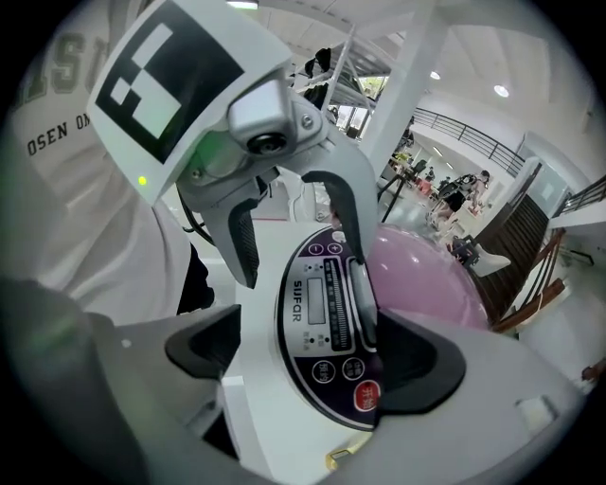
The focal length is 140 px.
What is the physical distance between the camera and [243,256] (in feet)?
0.412

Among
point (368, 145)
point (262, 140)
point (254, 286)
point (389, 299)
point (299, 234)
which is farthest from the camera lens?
point (368, 145)

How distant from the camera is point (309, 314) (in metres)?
0.103

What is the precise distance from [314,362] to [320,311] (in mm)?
38

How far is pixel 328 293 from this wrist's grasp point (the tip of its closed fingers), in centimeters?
2.7

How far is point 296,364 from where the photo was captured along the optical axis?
0.079 metres

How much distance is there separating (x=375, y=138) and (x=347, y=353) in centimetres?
142.4

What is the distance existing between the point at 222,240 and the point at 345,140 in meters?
0.129

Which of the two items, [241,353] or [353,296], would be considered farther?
[241,353]

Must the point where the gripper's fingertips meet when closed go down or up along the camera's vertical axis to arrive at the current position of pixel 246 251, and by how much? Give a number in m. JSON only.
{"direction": "up", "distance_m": 0.041}

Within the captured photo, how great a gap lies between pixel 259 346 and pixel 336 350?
220 millimetres

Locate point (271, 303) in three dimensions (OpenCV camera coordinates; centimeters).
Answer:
(-7.8, 14.1, 29.0)

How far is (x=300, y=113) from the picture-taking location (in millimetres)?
68

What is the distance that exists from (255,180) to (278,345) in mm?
126

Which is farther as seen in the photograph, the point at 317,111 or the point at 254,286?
the point at 254,286

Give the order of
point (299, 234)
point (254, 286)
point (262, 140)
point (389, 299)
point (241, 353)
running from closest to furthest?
point (262, 140), point (389, 299), point (254, 286), point (241, 353), point (299, 234)

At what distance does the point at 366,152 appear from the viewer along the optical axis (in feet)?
3.645

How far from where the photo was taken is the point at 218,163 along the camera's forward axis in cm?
7.9

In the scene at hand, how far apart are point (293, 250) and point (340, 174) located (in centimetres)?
32.5

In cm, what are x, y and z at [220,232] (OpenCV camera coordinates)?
(-7.5, -0.5, 11.2)

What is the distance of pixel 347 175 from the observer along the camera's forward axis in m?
0.100

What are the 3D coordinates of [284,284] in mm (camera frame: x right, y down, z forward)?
(-20, 41, 123)

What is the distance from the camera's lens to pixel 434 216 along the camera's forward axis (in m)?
2.501

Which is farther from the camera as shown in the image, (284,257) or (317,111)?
(284,257)

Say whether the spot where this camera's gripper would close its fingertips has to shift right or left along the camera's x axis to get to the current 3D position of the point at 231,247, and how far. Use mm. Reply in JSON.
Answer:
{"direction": "left", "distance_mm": 61}

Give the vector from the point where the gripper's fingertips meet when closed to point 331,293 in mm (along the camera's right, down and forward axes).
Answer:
(28, -7, 8)

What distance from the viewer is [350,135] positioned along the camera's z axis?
1387 millimetres
